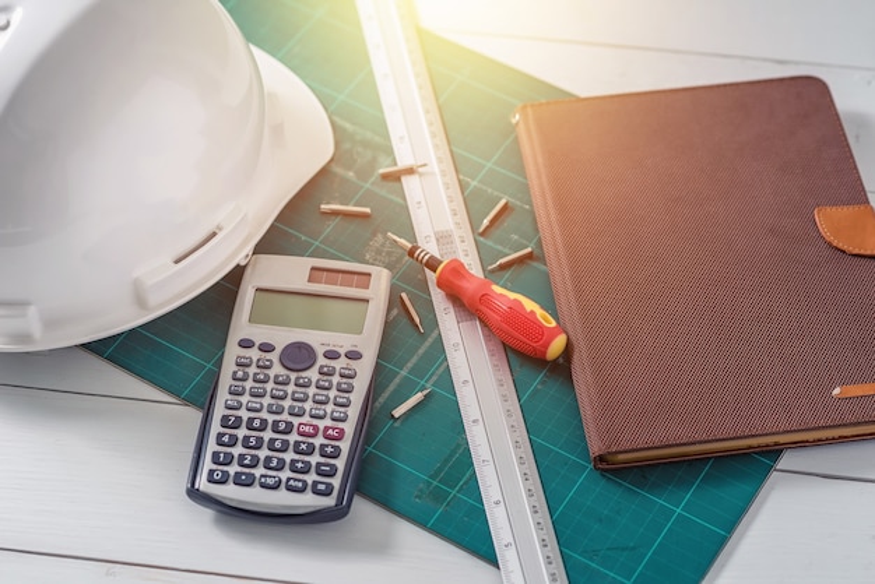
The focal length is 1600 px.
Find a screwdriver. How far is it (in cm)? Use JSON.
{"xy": [495, 305], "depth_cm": 86.9}
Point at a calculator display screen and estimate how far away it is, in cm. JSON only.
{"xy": [308, 312], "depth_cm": 86.9}
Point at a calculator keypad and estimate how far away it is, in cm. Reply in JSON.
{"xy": [285, 419], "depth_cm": 83.7}
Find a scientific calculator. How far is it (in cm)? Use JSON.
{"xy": [292, 390], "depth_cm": 84.5}
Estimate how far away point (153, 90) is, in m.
0.807
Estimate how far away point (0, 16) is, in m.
0.793
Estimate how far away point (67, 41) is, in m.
0.788
